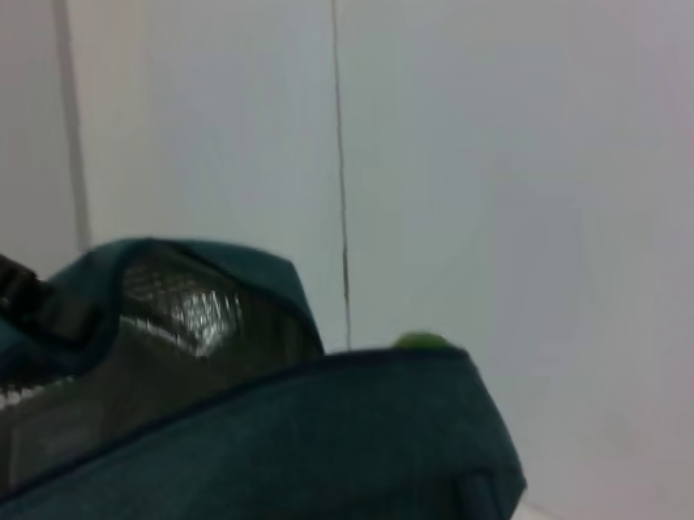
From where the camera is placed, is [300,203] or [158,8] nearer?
[300,203]

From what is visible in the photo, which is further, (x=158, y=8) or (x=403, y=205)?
(x=158, y=8)

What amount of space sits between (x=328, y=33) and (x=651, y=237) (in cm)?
29.9

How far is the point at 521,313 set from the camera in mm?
508

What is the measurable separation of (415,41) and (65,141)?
93.2 centimetres

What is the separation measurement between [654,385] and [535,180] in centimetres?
13.4

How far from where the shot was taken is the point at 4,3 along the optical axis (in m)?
1.25

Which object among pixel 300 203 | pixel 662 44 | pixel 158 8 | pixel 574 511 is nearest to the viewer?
pixel 662 44

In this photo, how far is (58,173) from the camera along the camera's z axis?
1337 millimetres

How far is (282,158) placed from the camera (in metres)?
0.69

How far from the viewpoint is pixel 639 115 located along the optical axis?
1.351 feet

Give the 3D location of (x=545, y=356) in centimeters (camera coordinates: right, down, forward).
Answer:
(12.5, 6.1, 50.1)

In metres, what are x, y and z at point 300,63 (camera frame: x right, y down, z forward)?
(-0.038, -0.159, 0.642)

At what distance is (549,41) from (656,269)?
0.14 m

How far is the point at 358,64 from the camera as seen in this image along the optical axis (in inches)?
22.92

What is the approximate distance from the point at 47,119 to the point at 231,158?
678 millimetres

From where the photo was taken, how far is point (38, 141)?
1.31 meters

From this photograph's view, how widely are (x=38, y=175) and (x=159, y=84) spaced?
0.54 m

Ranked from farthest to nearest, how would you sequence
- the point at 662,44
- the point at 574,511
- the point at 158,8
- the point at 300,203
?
the point at 158,8, the point at 300,203, the point at 574,511, the point at 662,44

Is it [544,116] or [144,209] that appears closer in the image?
[544,116]

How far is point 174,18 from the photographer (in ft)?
2.69

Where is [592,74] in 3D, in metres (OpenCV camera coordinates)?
(0.130, -0.098, 0.428)

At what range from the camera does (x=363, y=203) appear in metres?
0.61
